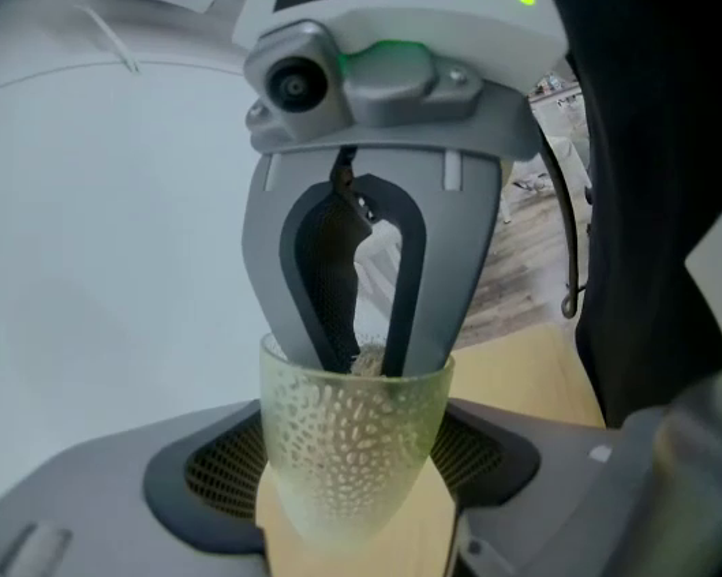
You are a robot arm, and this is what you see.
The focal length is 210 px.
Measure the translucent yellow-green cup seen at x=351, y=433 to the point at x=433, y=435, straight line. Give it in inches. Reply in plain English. Straight-line distance, the translucent yellow-green cup seen at x=351, y=433 to the point at x=433, y=435: 1.1 in.
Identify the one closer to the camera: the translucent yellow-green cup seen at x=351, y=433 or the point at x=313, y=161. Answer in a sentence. Out of the translucent yellow-green cup seen at x=351, y=433 and the point at x=313, y=161, closest to the camera is the translucent yellow-green cup seen at x=351, y=433.
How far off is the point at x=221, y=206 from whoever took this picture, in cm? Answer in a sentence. The point at x=221, y=206 is at a depth of 54.7 cm.
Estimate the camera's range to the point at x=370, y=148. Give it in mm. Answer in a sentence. Along the camera's viewing axis, the point at x=370, y=148 is 71 mm out.
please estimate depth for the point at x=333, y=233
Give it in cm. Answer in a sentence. Seen from the camera, the point at x=333, y=233 lies at a depth of 10.8 cm.
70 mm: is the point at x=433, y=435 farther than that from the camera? No.
